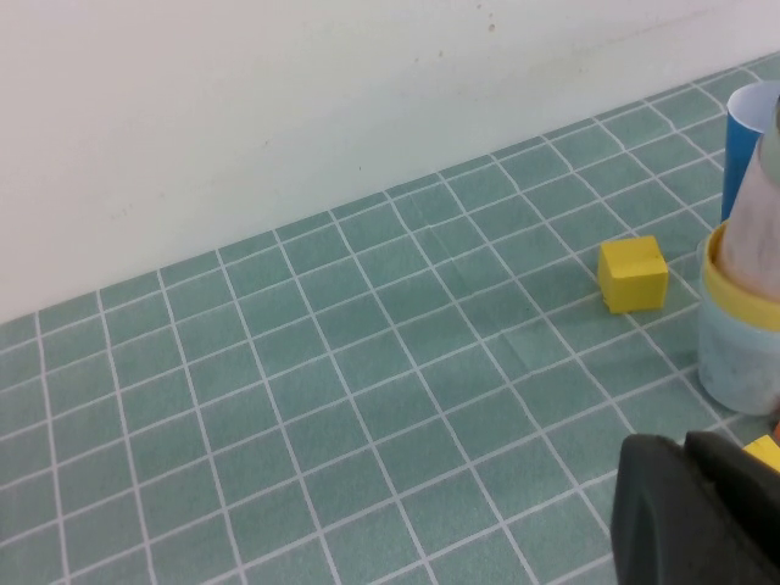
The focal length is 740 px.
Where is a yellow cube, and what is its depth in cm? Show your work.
Position in the image: (631, 265)
Edges: (629, 239), (636, 310)
Span in pixels = sqrt((636 - 629)^2 + (310 - 239)^2) = 71 px
Physical span ≈ 4.8 cm
Distance from the camera = focal length * physical span / span in pixels = 740 * 4.8 / 71 = 50.0 cm
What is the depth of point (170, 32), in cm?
48.8
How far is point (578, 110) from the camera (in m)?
0.662
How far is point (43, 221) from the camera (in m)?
0.545
